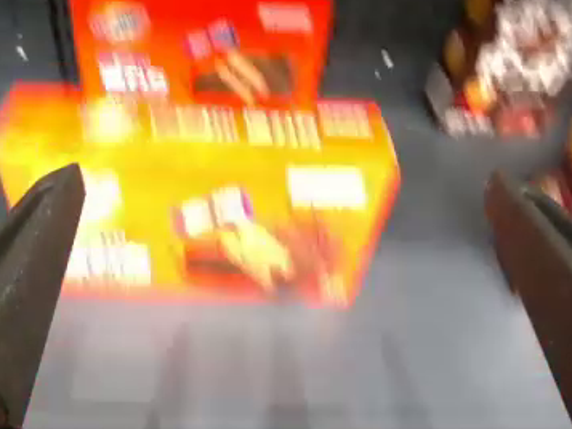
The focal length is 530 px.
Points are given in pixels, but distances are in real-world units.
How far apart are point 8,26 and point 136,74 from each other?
0.109m

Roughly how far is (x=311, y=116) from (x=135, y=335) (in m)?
0.146

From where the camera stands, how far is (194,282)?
297mm

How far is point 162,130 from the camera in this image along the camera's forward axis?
0.783 feet

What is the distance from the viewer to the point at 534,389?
0.293 m

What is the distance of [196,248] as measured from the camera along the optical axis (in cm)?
28.1

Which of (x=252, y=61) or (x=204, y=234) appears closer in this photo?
(x=204, y=234)

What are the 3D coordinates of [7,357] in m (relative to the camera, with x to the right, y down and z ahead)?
(-0.043, 0.022, 0.078)

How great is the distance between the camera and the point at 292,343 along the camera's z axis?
0.932 feet

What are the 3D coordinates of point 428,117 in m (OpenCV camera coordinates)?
(0.122, -0.084, 0.456)

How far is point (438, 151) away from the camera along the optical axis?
0.430 meters

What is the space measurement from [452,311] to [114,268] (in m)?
0.199

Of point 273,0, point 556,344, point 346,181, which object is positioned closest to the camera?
point 556,344

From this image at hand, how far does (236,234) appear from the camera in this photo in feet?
0.911

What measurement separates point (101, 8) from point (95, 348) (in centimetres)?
23.8

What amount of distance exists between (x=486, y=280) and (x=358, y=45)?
0.758 ft

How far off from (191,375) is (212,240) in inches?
2.72

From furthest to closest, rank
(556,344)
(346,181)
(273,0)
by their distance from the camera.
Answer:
1. (273,0)
2. (346,181)
3. (556,344)

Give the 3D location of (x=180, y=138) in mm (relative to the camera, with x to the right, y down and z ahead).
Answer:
(-49, -35, 238)

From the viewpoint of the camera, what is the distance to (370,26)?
1.463ft

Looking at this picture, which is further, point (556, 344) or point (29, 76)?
point (29, 76)

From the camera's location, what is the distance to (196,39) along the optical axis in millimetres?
389

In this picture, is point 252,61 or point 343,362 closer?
point 343,362
